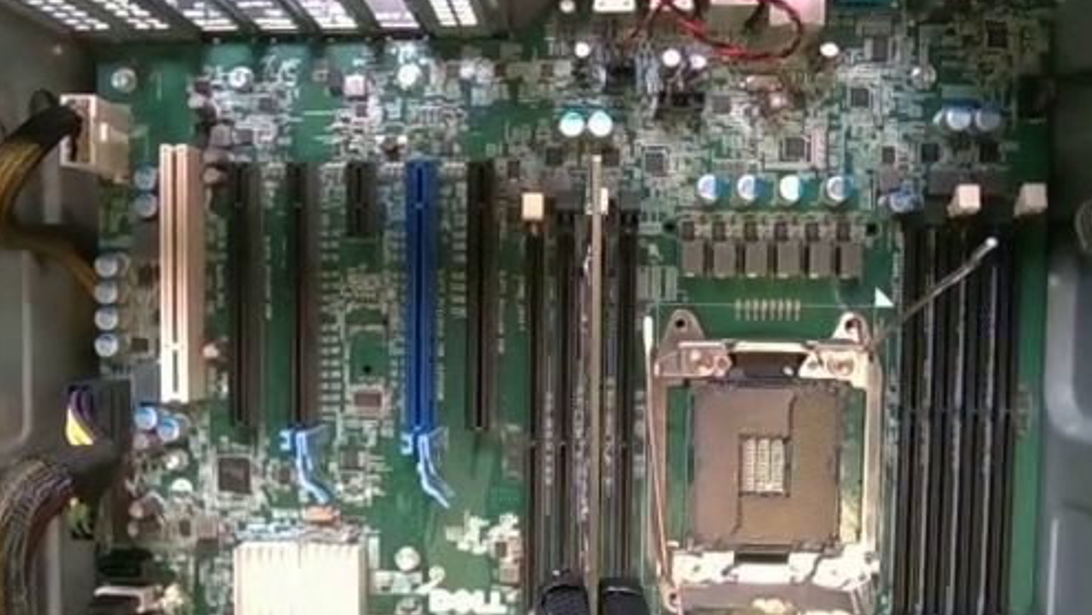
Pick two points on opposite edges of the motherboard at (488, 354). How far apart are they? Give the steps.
True size ≈ 31.7 cm
Edges: (97, 347), (1040, 364)
Apparent size = √((1040 − 97)² + (364 − 347)²) = 943 px
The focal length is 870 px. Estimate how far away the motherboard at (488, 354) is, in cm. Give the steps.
Depth = focal length × true size / apparent size = 870 × 31.7 / 943 = 29.2 cm
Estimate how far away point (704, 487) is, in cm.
29.2
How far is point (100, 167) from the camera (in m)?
0.284
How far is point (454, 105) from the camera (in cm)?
29.5
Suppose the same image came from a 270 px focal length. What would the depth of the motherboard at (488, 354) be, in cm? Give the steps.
Depth = focal length × true size / apparent size = 270 × 31.7 / 943 = 9.1 cm
